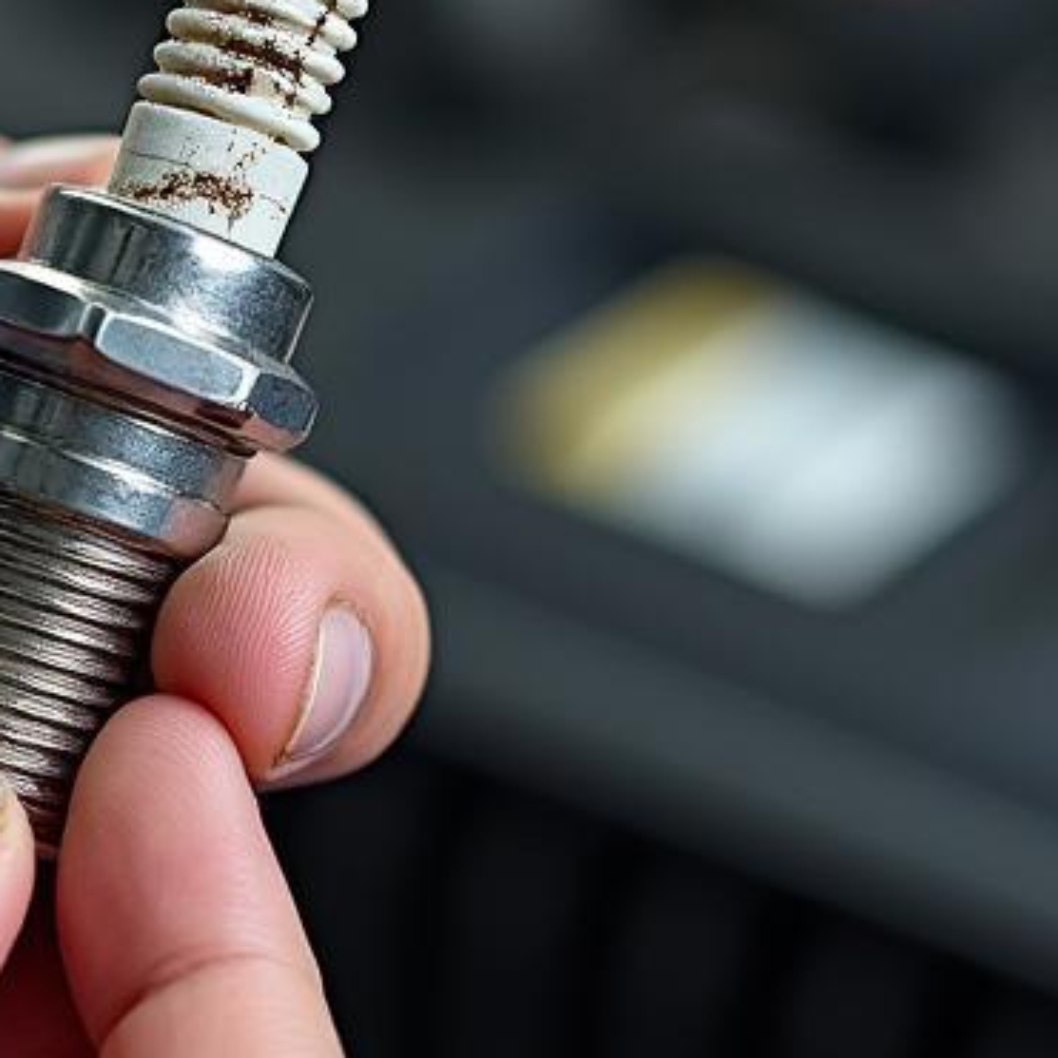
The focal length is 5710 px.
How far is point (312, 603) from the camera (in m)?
0.357
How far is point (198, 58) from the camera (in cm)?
33.6
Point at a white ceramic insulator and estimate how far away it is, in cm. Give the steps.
Position in the image: (258, 41)
Edges: (135, 86), (366, 4)
Span in pixels = √((366 − 135)² + (86 − 4)²) = 245 px
Actual span ≈ 1.4 cm
Depth = focal length × actual span ÷ span in pixels = 5710 × 1.4 ÷ 245 = 32.6 cm
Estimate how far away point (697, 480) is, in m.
0.473
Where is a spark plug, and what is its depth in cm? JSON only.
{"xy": [144, 337], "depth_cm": 33.0}
